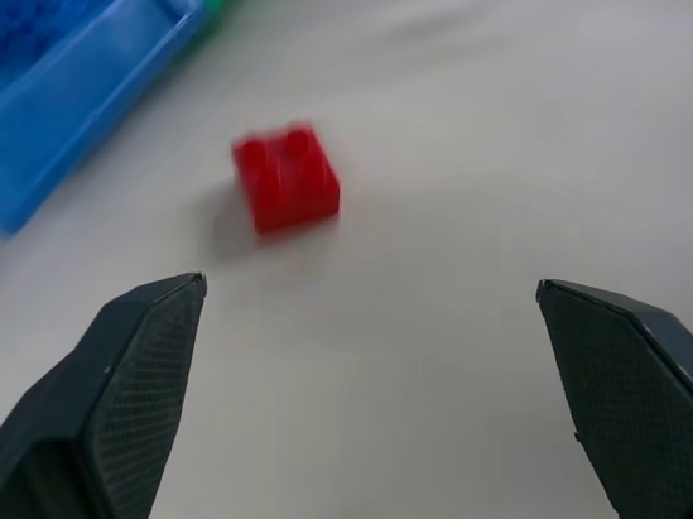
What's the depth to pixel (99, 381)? 6.0 centimeters
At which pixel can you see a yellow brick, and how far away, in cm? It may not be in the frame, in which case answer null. null
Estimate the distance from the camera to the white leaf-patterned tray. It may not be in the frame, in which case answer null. null
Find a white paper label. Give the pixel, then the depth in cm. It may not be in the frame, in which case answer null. null
